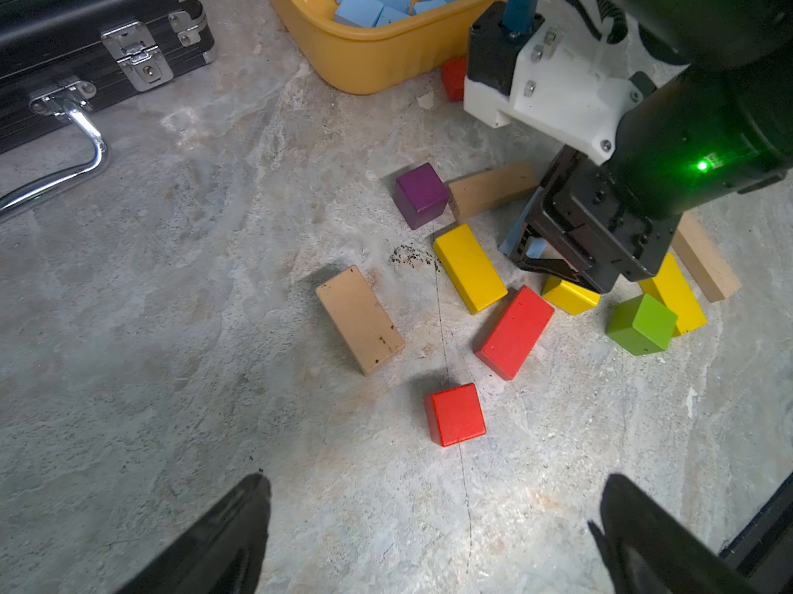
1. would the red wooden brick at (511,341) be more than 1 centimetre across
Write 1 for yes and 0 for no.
1
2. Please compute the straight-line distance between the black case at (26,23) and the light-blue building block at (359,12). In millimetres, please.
200 millimetres
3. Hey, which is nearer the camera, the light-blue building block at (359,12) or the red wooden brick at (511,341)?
The red wooden brick
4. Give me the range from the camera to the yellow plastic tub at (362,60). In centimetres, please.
25.8 centimetres
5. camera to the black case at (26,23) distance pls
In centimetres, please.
19.3 centimetres
